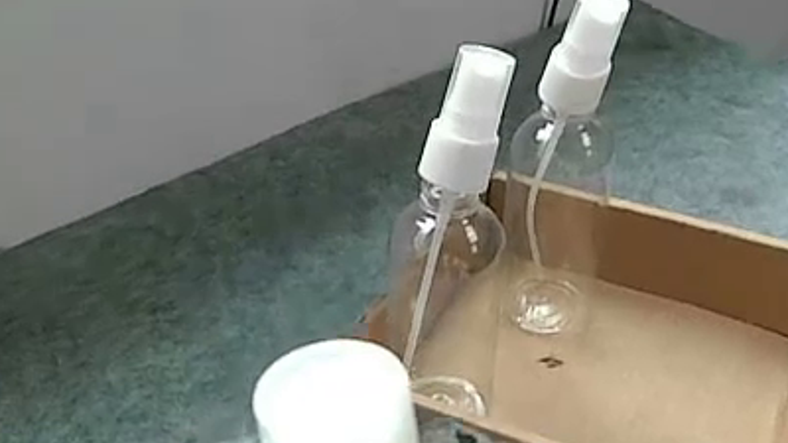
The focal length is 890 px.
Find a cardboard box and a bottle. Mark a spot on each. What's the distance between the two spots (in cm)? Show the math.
Cardboard box: at (672, 416), depth ~ 35.8 cm
Bottle: at (448, 239), depth ~ 30.0 cm
Offset across the image ~ 11.7 cm
Depth offset = 35.8 - 30.0 = 5.8 cm
Distance = sqrt(offset across the image**2 + depth offset**2) = sqrt(11.7**2 + 5.8**2) = 13.1 cm
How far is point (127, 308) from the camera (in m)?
0.421
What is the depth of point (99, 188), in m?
0.480
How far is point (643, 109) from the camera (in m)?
0.556
